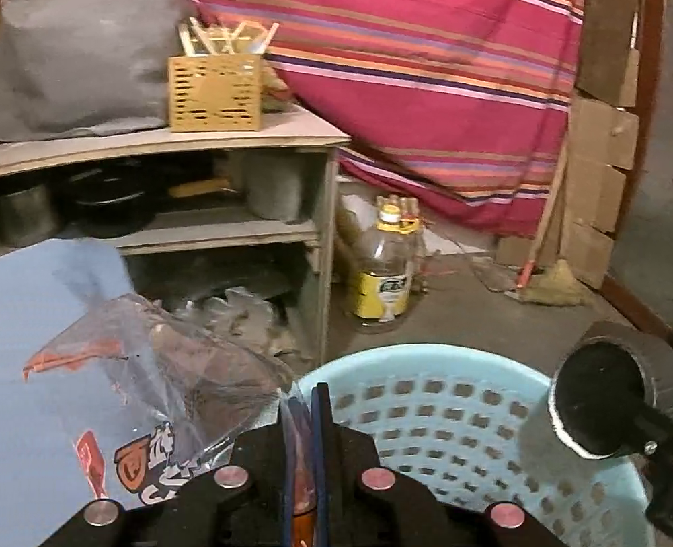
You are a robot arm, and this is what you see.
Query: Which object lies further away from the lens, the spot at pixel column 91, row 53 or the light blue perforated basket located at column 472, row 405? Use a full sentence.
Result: In terms of distance to the camera, between the spot at pixel column 91, row 53 and the light blue perforated basket located at column 472, row 405 the larger belongs to the spot at pixel column 91, row 53.
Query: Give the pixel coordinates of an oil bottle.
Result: column 384, row 270
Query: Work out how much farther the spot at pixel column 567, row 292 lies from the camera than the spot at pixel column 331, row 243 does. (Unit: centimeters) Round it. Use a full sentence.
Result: From the viewpoint, the spot at pixel column 567, row 292 is farther than the spot at pixel column 331, row 243 by approximately 54 cm.
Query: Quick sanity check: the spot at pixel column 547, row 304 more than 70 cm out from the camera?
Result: yes
